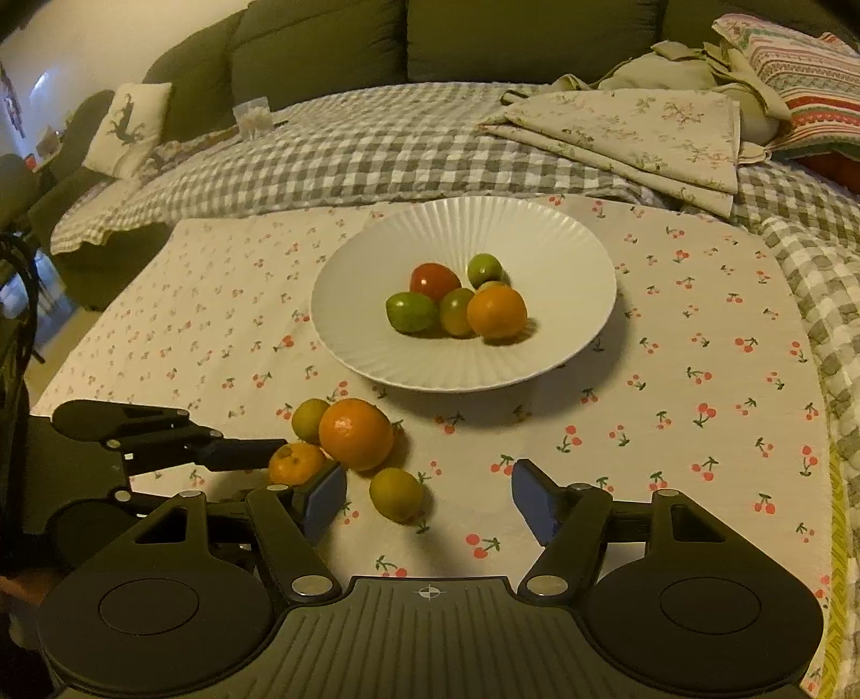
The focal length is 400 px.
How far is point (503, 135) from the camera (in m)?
0.396
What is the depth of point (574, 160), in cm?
37.0
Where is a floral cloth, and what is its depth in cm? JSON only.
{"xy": [697, 394], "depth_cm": 20.9}
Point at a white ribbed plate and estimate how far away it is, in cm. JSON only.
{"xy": [557, 263], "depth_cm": 28.2}
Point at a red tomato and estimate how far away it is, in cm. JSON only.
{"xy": [431, 280], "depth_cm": 27.8}
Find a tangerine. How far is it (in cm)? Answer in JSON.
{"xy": [356, 433], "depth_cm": 20.4}
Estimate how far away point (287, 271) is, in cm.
38.1
